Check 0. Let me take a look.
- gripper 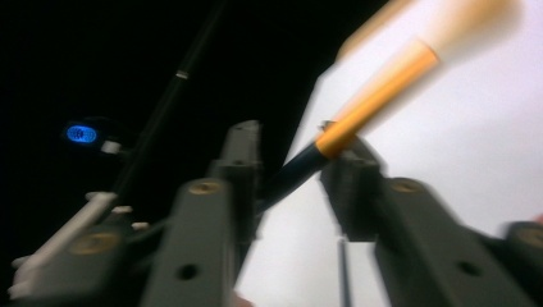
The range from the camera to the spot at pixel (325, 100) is 19.8 inches.
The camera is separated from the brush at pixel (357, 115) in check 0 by 3.4 inches.
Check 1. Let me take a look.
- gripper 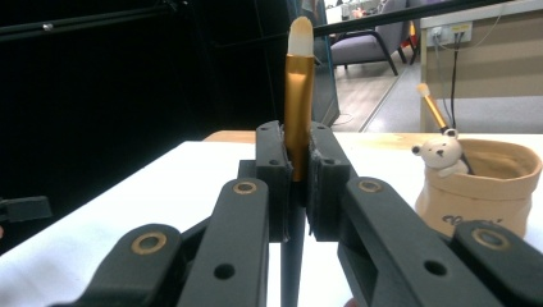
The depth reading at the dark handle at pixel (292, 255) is 4.6 inches.
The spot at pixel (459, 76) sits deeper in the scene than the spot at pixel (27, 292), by 37.8 inches.
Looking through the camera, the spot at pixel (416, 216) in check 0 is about 2.5 inches away.
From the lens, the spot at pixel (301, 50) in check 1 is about 3.7 inches away.
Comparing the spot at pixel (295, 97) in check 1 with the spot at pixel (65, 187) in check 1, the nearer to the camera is the spot at pixel (295, 97) in check 1.
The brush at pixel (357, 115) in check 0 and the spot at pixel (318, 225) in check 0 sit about 10.5 inches from each other.
